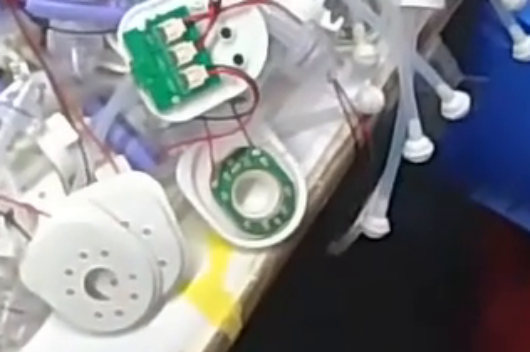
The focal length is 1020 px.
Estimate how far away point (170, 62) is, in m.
0.41
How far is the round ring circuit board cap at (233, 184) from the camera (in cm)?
46.3
